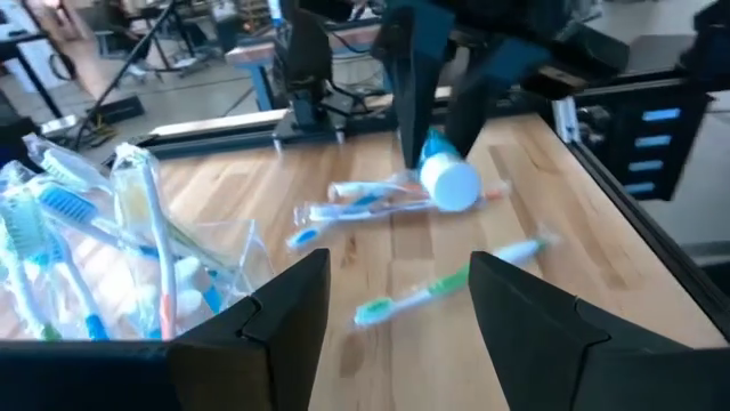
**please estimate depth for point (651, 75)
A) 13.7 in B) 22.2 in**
B)

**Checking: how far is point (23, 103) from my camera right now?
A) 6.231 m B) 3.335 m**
B)

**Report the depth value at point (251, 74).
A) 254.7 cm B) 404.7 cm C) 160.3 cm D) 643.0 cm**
C)

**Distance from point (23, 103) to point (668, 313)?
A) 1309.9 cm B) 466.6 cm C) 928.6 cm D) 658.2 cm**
B)

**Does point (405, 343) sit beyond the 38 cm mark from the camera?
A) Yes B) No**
B)

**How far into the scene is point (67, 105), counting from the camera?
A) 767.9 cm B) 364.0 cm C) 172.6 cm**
B)

